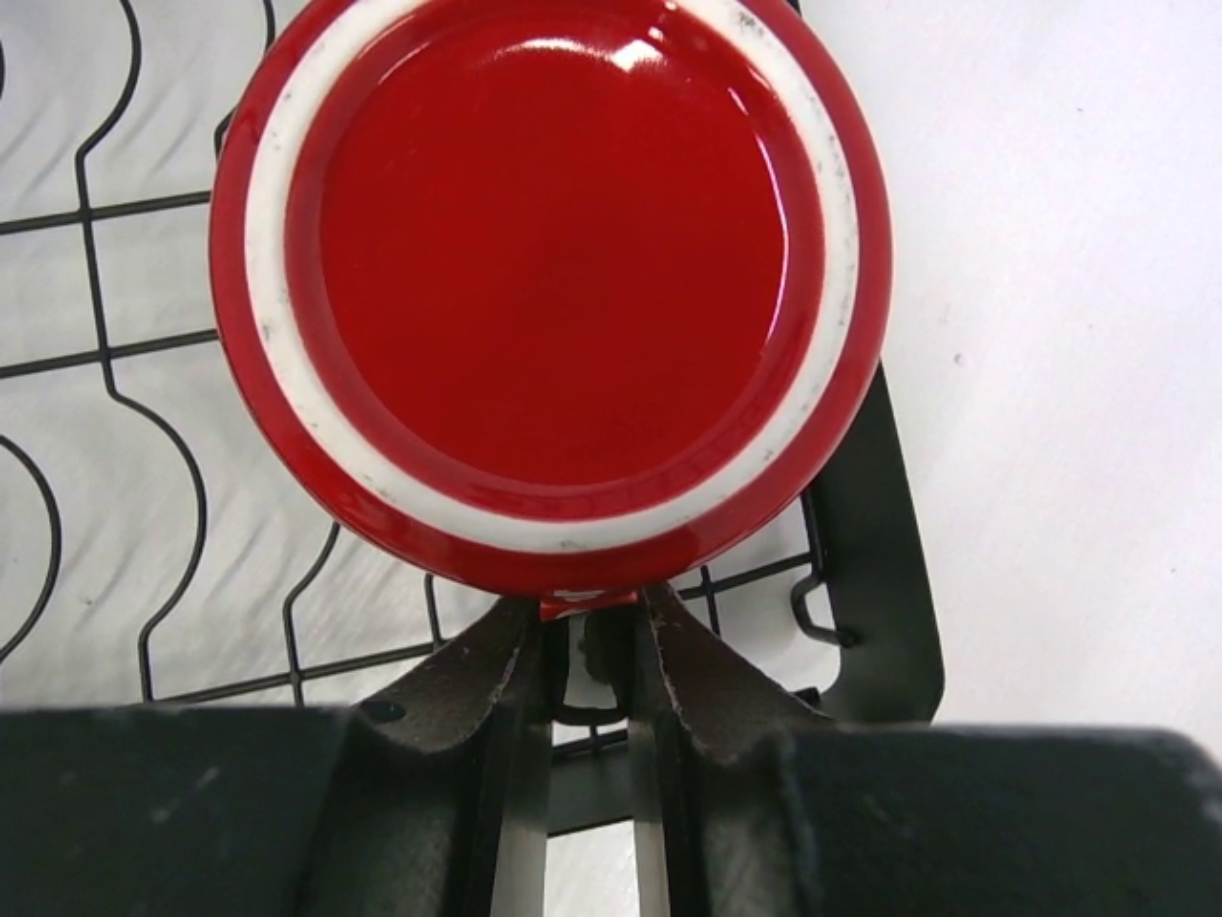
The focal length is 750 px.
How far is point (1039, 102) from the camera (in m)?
0.246
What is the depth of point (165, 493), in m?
0.205
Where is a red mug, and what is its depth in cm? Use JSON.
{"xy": [548, 256], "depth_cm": 9.0}
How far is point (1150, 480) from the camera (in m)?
0.236
